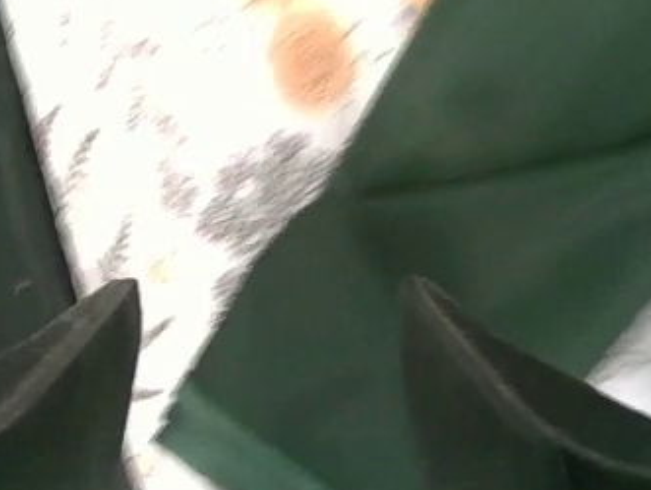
[INFO] depth at the surface at (22, 217): 292 mm
[INFO] depth at the surface at (223, 294): 256 mm
[INFO] depth at the surface at (183, 138): 254 mm
[INFO] depth at the surface at (174, 0): 249 mm
[INFO] depth at the surface at (549, 467): 72 mm
